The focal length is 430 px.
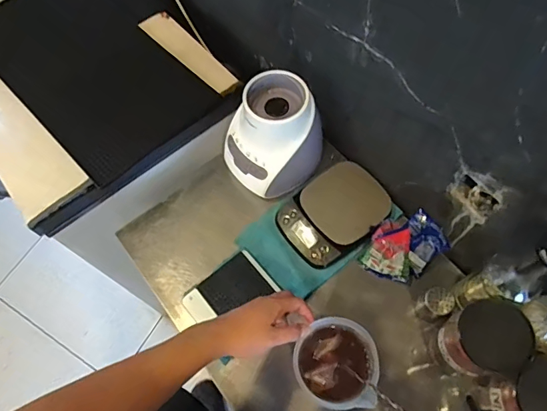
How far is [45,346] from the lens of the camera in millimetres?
1570

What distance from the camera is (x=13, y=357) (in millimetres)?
1529

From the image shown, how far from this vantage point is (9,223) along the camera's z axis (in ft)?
5.197

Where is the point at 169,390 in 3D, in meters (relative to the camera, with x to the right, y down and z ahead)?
(-0.109, 0.194, 0.447)

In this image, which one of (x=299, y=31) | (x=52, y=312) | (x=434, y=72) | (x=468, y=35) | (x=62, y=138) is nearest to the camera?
(x=468, y=35)

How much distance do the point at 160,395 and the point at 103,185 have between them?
1.524 ft

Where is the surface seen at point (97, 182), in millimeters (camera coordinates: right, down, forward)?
(-326, -43, 790)

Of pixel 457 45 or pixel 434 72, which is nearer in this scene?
pixel 457 45

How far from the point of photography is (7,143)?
86.6 cm

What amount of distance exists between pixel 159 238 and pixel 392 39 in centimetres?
53.5

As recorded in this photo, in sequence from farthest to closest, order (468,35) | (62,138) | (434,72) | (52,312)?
1. (52,312)
2. (62,138)
3. (434,72)
4. (468,35)

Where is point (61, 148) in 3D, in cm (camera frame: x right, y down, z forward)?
(-41.3, -11.1, 82.9)

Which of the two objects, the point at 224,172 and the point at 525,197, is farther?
the point at 224,172

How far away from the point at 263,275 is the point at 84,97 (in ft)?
1.582

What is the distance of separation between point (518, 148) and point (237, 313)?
393 millimetres

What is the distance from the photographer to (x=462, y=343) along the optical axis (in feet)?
1.909

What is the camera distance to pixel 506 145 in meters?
0.501

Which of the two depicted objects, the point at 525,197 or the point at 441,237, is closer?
the point at 525,197

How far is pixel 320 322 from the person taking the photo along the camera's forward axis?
1.956ft

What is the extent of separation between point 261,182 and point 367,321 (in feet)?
1.012

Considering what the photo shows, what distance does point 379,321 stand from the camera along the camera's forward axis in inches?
28.90

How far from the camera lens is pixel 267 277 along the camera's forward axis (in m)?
0.770

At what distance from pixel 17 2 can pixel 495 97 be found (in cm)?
109.2
